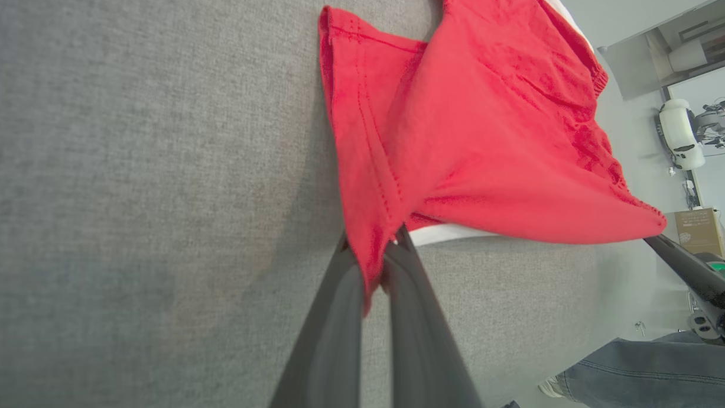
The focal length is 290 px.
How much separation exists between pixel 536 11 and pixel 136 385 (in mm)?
346

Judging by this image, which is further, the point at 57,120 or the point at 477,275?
the point at 477,275

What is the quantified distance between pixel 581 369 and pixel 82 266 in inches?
35.50

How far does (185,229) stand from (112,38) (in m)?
0.068

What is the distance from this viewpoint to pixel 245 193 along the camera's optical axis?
11.1 cm

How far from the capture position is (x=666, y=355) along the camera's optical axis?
1.876 feet

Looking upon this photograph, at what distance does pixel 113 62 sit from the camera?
9.0cm

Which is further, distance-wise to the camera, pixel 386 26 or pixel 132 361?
pixel 386 26

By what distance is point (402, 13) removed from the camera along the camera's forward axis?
0.165m

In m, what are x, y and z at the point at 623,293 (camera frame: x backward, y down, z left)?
(-0.338, 0.110, -0.318)

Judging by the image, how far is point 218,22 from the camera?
0.358 feet

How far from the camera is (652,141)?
6.608ft

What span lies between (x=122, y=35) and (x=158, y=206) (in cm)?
5.9

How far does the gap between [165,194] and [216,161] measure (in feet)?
0.065

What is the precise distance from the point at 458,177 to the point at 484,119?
44mm

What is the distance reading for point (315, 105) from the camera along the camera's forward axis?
129 millimetres

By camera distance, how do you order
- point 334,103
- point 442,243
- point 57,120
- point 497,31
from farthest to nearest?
point 497,31
point 442,243
point 334,103
point 57,120

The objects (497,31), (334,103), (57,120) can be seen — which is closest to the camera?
(57,120)

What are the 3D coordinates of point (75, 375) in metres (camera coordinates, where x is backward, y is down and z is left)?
(-0.083, 0.051, 0.085)

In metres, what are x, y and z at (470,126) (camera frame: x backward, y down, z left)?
(-0.162, -0.044, -0.061)

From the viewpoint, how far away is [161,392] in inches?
3.73

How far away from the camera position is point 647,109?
6.992 feet

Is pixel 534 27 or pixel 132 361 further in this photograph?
pixel 534 27
